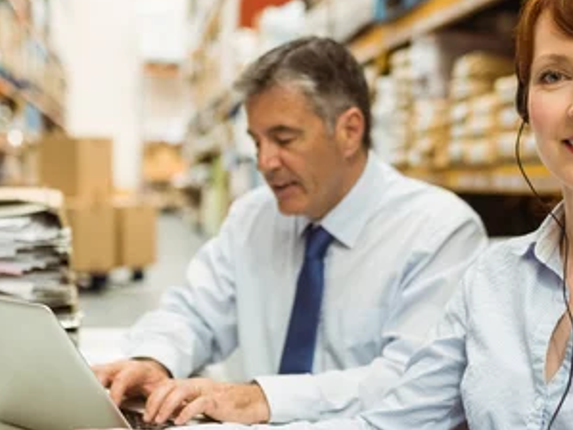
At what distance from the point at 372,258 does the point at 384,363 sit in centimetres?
31

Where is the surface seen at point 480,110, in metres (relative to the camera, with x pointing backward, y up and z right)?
(-2.91, 0.33, 0.62)

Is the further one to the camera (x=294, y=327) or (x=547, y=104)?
(x=294, y=327)

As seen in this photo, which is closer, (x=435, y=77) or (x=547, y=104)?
(x=547, y=104)

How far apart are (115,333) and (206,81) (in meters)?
8.71

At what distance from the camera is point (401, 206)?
1.90 m

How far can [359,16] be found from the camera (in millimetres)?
4231

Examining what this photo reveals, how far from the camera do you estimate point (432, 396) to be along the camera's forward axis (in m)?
1.23

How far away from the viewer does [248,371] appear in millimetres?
2013

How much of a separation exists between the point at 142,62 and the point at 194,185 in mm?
2811

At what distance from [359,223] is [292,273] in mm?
199

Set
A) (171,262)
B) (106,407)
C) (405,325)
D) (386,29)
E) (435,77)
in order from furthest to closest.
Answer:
(171,262), (386,29), (435,77), (405,325), (106,407)

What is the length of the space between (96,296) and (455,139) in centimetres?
359

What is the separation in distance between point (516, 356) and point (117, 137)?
47.6 feet

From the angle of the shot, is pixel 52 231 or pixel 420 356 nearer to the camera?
pixel 420 356

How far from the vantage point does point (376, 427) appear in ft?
4.01

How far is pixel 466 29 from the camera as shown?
12.4 feet

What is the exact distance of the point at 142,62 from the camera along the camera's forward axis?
15452mm

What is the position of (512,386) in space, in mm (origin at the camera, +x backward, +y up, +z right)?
(-1129, -218, 288)

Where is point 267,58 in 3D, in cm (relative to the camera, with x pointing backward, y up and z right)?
(-196, 33, -4)

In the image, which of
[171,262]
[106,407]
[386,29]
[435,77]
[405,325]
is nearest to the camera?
[106,407]

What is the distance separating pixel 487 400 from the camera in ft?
3.77

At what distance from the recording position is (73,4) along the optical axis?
14.7m
